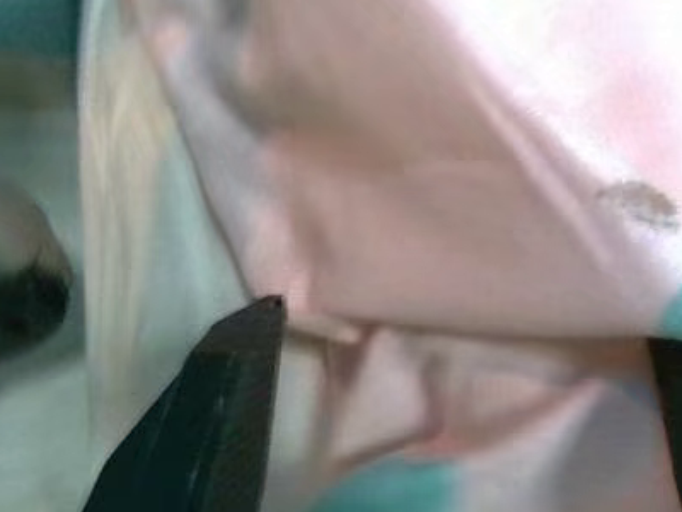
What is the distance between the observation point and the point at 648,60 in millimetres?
94

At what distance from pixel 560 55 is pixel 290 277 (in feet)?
0.210

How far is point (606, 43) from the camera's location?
9.6 centimetres

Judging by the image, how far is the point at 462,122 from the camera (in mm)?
97

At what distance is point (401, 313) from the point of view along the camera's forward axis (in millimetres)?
120

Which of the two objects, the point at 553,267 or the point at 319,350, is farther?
the point at 319,350

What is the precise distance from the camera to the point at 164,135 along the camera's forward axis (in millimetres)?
203

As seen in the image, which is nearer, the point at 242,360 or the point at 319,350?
the point at 242,360

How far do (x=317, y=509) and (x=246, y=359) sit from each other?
0.125 ft

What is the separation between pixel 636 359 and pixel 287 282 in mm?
66

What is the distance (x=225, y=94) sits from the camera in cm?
17.0

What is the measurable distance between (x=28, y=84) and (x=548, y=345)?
93.1cm

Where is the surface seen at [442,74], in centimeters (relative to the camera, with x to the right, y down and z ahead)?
(1.5, -2.7, 9.8)

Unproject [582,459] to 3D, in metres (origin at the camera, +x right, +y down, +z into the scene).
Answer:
(0.034, 0.029, 0.095)

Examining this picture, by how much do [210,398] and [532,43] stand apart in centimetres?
6.6

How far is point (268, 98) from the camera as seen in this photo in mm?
152

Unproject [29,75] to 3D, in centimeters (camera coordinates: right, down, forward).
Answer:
(-38.9, -22.7, 89.2)

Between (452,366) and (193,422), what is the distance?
4.5 centimetres

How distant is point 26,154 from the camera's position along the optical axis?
893mm

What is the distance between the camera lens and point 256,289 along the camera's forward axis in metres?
0.137
